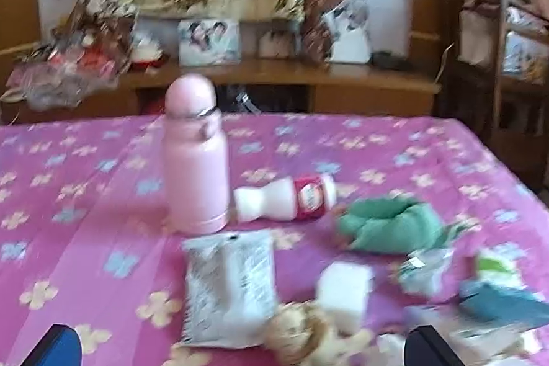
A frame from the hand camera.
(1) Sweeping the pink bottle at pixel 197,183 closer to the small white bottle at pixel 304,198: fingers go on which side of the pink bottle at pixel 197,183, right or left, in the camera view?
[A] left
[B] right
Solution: A
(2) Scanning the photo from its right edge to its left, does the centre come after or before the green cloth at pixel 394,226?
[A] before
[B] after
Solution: B
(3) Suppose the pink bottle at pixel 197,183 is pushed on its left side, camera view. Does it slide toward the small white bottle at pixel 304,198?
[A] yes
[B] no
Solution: A
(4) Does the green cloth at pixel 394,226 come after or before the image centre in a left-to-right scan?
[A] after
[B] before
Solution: A
